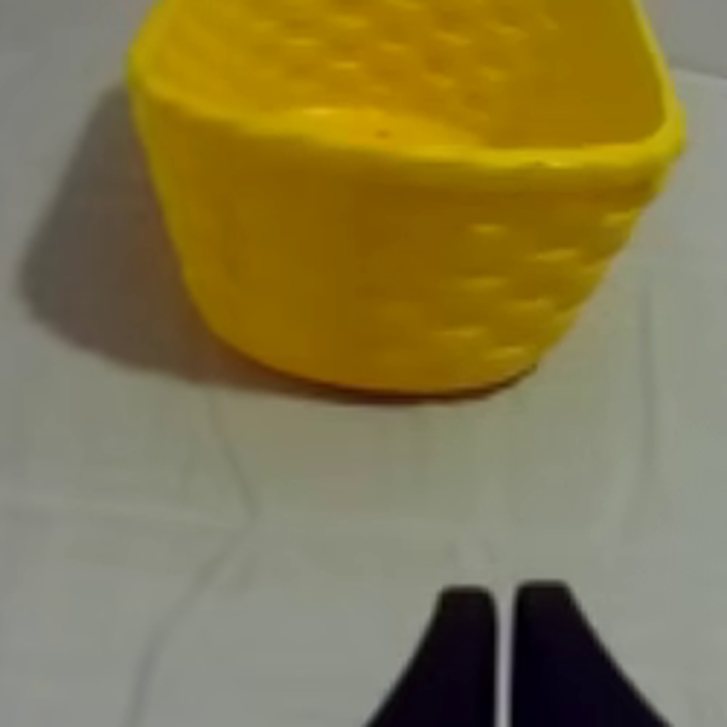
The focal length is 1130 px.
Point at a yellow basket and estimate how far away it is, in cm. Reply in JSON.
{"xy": [504, 117], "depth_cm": 52.9}
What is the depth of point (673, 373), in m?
0.465
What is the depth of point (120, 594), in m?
0.326
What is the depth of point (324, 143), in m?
0.317
